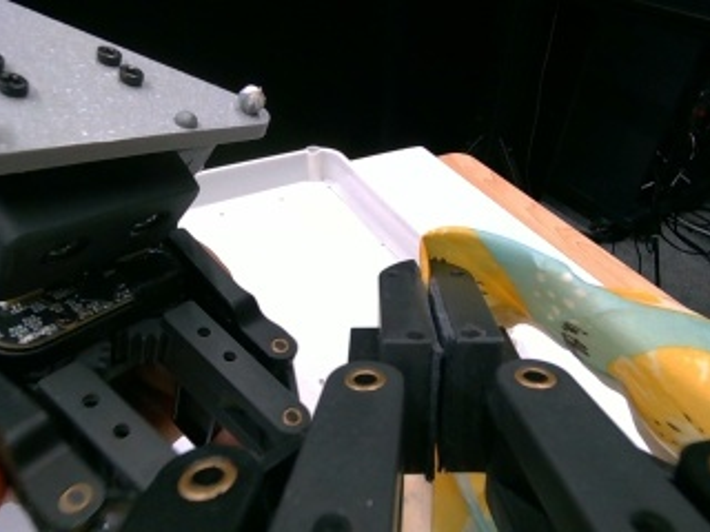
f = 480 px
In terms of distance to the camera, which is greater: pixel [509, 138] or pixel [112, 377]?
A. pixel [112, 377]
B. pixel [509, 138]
B
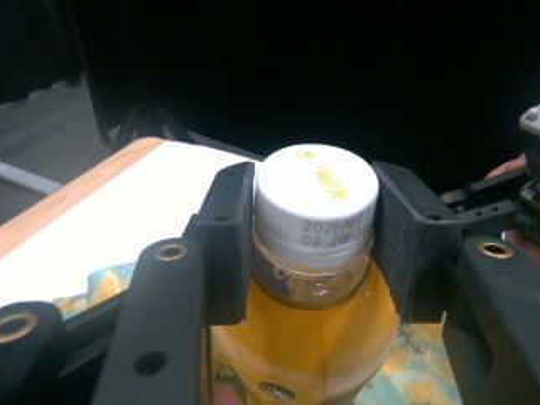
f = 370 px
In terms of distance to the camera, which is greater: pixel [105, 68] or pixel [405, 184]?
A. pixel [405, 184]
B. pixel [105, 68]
B
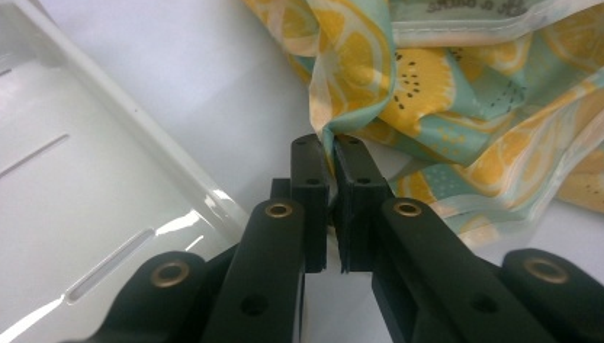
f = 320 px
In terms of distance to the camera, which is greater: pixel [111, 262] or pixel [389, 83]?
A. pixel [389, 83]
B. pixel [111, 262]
B
